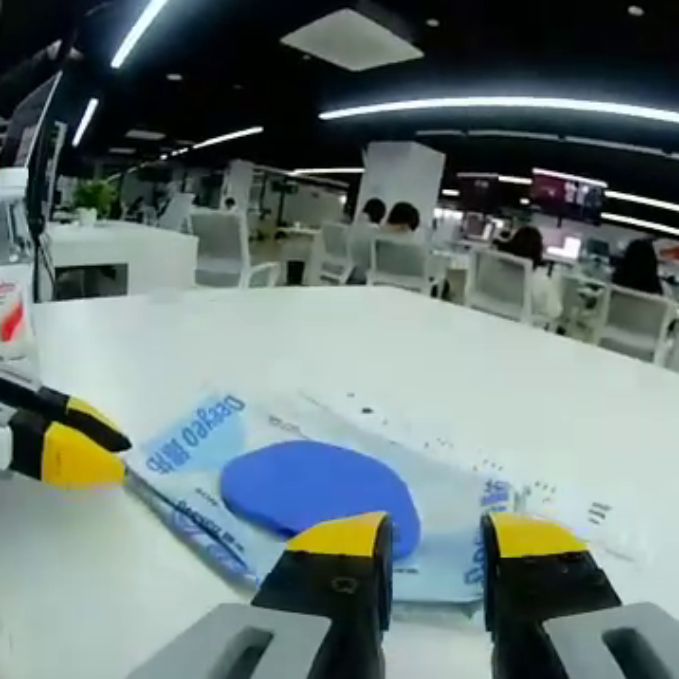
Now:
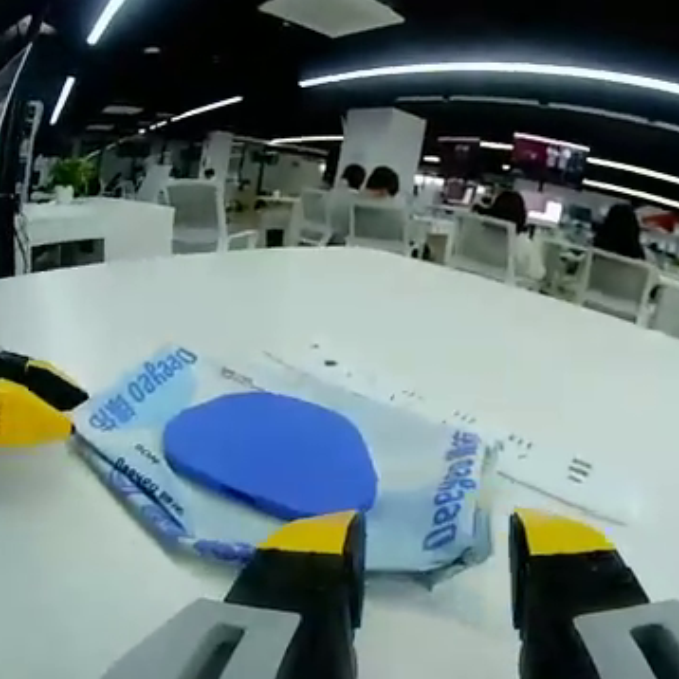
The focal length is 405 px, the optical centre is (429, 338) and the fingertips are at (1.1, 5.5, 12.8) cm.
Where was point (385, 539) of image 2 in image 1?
[430, 574]
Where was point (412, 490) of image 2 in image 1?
[452, 532]
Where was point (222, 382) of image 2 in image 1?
[271, 429]
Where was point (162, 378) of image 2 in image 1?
[213, 424]
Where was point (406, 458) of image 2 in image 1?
[444, 502]
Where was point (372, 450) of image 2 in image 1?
[414, 496]
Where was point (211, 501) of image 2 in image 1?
[270, 540]
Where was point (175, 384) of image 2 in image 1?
[226, 430]
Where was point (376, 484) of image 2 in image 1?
[419, 527]
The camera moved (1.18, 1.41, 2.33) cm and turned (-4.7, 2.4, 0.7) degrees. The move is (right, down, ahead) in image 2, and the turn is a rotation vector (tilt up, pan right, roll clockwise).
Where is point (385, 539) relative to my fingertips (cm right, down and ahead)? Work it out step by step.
In image 1: (430, 574)
Lens distortion: too large to triangulate
Depth ≈ 13.8 cm
Right of the camera ≈ -1.7 cm
Down from the camera ≈ 7.6 cm
From the fingertips = (right, down, depth) − fingertips = (-1.7, 7.6, 13.8) − (1.1, 5.5, 12.8) = (-2.8, 2.1, 1.0) cm
Between the fingers? no
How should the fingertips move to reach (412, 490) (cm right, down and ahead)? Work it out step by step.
In image 1: (452, 532)
Lens distortion: too large to triangulate
Depth ≈ 16.5 cm
Right of the camera ≈ -0.8 cm
Down from the camera ≈ 6.5 cm
From the fingertips = (right, down, depth) − fingertips = (-0.8, 6.5, 16.5) − (1.1, 5.5, 12.8) = (-1.9, 1.0, 3.7) cm
Between the fingers? no
